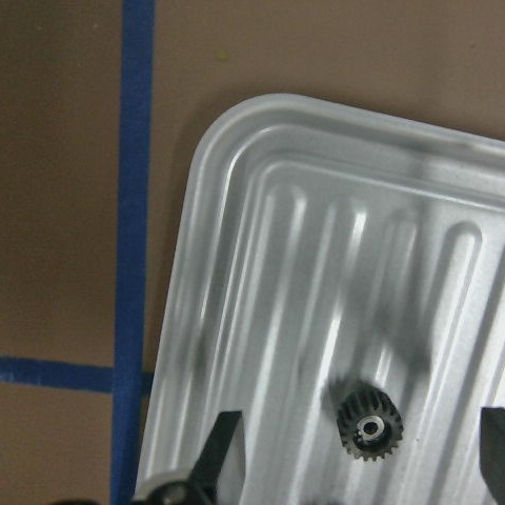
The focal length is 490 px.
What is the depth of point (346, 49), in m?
0.153
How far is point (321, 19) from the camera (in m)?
0.152
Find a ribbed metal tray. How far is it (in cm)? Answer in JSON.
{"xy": [453, 270], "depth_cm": 16.6}
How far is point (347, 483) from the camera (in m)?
0.180
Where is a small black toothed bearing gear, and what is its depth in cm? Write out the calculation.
Position in the image: (369, 420)
Opposite edges: (356, 392), (382, 457)
Size in pixels = √((382 − 356)² + (457 − 392)²) = 70 px
Real size ≈ 2.3 cm
Depth = focal length × real size ÷ size in pixels = 490 × 2.3 ÷ 70 = 16.1 cm
